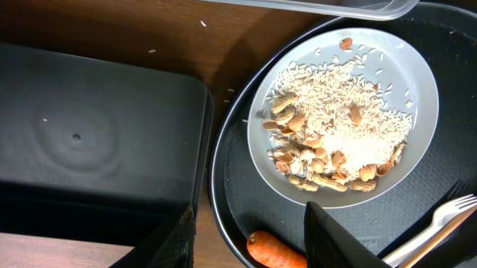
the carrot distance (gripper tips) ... 0.23 meters
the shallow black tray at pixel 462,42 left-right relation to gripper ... right
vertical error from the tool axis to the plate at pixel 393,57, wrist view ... 0.02 meters up
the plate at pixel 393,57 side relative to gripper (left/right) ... right
